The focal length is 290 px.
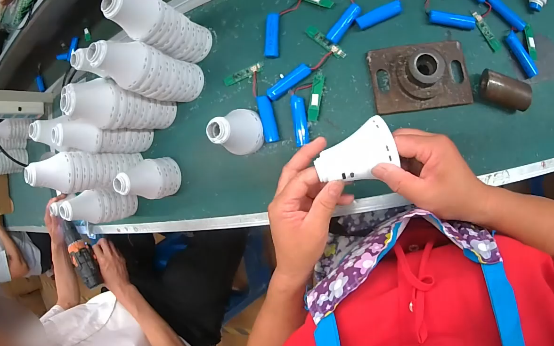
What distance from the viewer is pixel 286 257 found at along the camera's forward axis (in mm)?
274

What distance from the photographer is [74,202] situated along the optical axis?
39.0cm

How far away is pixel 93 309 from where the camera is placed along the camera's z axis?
1.999ft

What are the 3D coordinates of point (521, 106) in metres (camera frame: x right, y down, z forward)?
(0.307, -0.080, 0.260)

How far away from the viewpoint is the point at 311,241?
0.261 m

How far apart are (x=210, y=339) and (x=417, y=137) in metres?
0.769

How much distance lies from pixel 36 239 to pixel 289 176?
1.455 m

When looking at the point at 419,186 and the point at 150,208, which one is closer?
the point at 419,186

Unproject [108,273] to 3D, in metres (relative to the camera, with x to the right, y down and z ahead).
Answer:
(-0.396, 0.241, 0.568)

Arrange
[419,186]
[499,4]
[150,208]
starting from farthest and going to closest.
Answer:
[150,208]
[499,4]
[419,186]

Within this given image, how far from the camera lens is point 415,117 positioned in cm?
34.2

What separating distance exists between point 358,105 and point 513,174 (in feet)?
0.807

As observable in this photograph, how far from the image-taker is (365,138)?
0.254 meters

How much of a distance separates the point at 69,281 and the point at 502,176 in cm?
102.9

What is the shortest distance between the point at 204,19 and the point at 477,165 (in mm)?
475

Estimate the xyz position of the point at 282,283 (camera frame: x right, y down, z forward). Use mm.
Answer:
(6, 115, 286)

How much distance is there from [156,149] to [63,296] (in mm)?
611

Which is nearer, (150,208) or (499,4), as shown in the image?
(499,4)

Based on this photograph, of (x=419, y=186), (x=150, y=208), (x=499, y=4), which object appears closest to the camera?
(x=419, y=186)

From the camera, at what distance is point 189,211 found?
476 millimetres

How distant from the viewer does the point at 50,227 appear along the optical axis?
0.554m

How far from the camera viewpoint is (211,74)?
43.3 cm

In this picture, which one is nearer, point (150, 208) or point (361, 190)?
point (361, 190)
